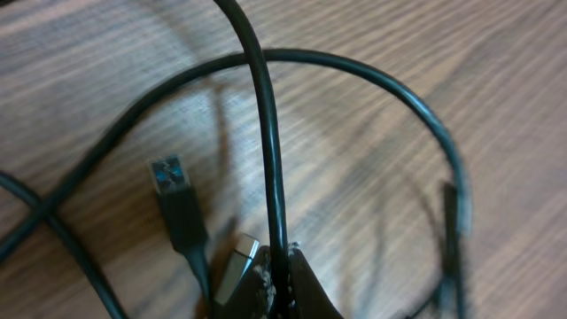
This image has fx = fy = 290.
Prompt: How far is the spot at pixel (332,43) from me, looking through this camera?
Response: Around 14.7 cm

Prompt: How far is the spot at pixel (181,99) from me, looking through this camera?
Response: Around 12.4 cm

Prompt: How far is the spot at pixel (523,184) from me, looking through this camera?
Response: Around 18.7 cm

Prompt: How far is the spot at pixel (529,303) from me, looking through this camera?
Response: Around 18.6 cm

